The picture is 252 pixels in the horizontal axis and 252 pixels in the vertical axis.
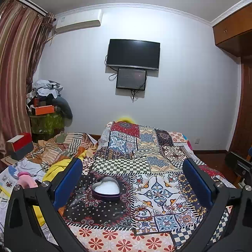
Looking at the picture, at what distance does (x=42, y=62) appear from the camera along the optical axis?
5.080 feet

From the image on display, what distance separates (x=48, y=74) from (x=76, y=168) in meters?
2.191

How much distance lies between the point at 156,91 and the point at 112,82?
25.31 inches

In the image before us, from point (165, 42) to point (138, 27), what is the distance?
0.470 metres

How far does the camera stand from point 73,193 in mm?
367

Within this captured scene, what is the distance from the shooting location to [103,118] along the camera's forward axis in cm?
178.7

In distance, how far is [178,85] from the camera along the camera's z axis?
1.571 meters

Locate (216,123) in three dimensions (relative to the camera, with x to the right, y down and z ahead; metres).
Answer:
(1.624, -0.044, 1.681)

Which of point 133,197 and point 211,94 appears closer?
point 133,197

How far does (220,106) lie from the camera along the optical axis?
1589 mm

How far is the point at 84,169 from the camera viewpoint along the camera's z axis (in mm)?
498

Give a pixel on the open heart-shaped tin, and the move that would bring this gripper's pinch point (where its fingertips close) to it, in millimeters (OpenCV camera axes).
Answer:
[106,189], offset (-78, 185, 237)

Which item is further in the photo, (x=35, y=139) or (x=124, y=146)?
(x=35, y=139)

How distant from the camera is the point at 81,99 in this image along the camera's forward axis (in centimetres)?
171.0

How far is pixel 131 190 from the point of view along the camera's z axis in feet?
1.301

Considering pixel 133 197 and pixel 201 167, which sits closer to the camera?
pixel 133 197

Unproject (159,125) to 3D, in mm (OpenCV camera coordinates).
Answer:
(512, -4, 1771)

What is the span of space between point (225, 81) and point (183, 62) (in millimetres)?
931
